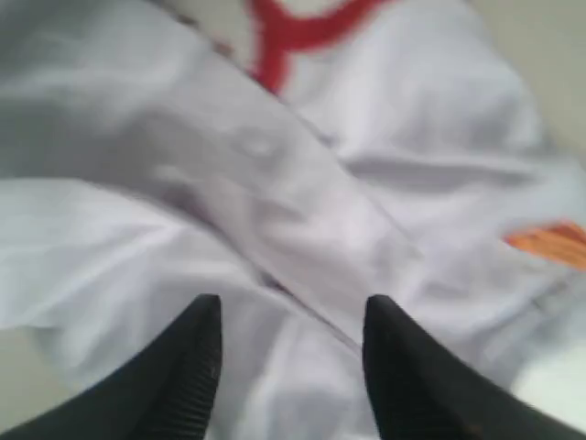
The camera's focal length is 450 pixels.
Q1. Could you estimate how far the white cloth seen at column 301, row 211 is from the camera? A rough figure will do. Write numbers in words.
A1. nineteen centimetres

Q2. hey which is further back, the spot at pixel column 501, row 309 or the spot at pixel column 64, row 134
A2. the spot at pixel column 501, row 309

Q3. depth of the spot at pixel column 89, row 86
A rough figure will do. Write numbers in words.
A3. seventeen centimetres

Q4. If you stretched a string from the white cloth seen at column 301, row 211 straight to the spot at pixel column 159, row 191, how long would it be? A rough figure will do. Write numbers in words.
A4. six centimetres

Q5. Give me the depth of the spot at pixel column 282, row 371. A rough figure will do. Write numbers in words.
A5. twenty centimetres

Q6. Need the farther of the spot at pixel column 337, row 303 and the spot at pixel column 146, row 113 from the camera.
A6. the spot at pixel column 337, row 303

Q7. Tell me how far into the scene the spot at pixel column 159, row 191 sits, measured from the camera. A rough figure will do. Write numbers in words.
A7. eighteen centimetres

